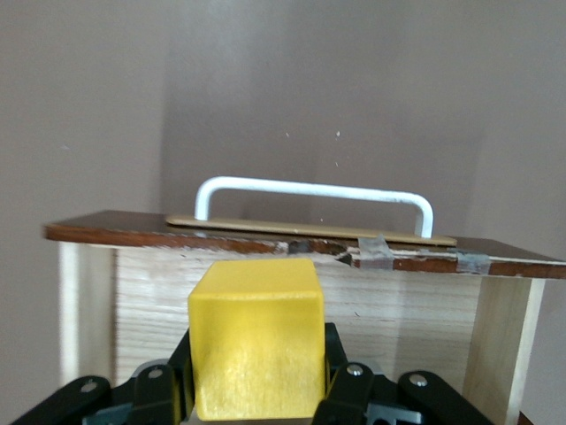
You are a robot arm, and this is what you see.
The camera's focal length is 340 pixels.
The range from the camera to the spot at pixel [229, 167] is 14.7 in.
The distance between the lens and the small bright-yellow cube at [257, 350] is 4.8 in.
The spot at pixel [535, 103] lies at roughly 14.9 in from the camera.
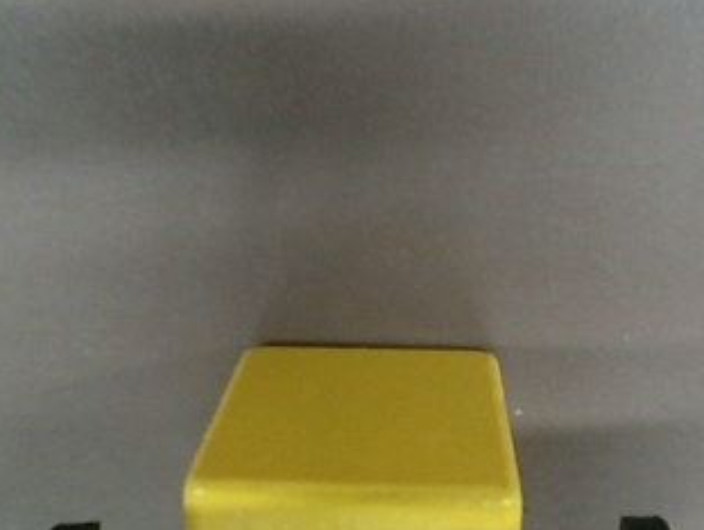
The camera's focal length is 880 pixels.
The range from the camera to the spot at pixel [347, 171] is 6.3 in.
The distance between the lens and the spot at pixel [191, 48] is 6.2 in.
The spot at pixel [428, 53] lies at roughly 6.0 in from the camera.
